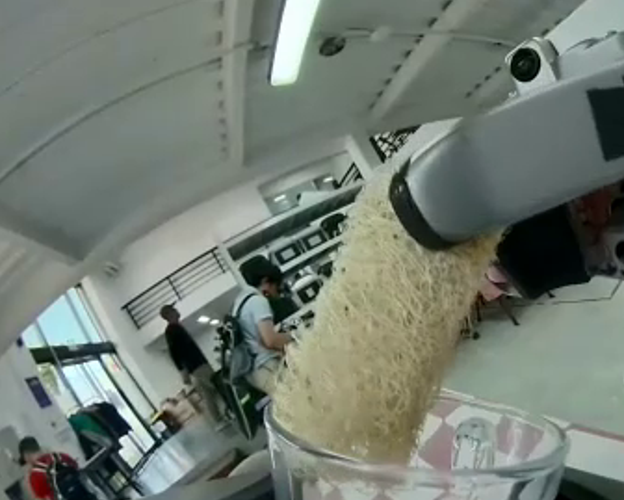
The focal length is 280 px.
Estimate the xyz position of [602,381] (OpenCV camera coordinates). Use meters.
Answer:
(1.487, 0.612, 0.824)

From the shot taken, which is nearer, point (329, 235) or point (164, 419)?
point (329, 235)

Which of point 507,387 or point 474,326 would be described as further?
point 474,326

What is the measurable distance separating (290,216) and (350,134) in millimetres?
1601

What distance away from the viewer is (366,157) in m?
3.706

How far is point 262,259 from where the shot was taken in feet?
9.071

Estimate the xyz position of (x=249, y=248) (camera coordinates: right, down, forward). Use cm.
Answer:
(-62.1, -2.7, 299.6)

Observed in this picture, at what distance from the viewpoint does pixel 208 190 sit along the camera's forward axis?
3255 millimetres

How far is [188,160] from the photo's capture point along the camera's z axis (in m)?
3.045

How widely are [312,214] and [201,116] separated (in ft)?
4.619

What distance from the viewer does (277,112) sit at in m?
3.097

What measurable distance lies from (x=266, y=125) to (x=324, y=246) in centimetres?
149.3

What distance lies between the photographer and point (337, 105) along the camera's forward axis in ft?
11.283

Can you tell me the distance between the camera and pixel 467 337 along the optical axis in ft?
7.514

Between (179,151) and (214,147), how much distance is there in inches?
15.30

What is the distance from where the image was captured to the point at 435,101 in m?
4.230

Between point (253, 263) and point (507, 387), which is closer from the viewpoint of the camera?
point (507, 387)

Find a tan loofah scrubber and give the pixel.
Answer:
[383, 326]
